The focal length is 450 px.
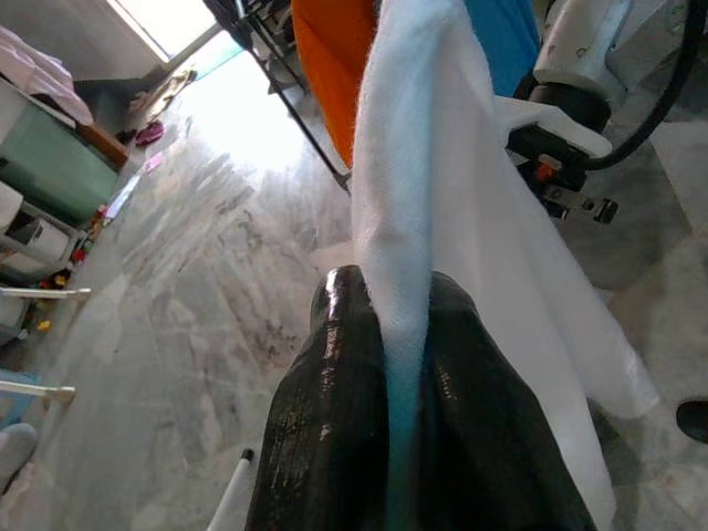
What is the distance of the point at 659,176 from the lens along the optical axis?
1011 mm

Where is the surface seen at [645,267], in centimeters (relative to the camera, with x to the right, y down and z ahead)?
(58.9, 0.9, 92.6)

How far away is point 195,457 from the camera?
1164 mm

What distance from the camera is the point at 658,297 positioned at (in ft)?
2.921

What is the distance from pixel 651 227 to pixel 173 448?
1.301 meters

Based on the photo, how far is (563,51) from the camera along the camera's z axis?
260 millimetres

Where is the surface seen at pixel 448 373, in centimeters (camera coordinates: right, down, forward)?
(1.2, 1.5, 6.1)

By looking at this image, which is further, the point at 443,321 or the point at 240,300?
the point at 240,300

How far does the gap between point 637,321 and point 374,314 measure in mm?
990

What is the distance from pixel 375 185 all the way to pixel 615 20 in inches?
10.13

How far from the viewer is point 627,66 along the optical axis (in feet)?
0.847

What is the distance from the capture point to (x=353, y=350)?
0.201 ft

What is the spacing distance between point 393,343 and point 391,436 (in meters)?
0.013

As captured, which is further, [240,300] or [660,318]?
[240,300]

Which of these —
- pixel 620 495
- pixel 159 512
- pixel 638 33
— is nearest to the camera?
pixel 638 33

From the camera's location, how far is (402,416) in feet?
0.211

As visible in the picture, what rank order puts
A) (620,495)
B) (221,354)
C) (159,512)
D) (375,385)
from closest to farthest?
(375,385)
(620,495)
(159,512)
(221,354)

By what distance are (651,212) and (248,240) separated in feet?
3.887

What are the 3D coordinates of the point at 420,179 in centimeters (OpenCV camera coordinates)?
(0.9, -1.3, 6.8)

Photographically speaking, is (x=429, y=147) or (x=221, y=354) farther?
(x=221, y=354)

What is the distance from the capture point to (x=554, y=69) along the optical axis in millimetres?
262

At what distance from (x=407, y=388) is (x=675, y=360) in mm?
965

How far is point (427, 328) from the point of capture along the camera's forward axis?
2.63 inches
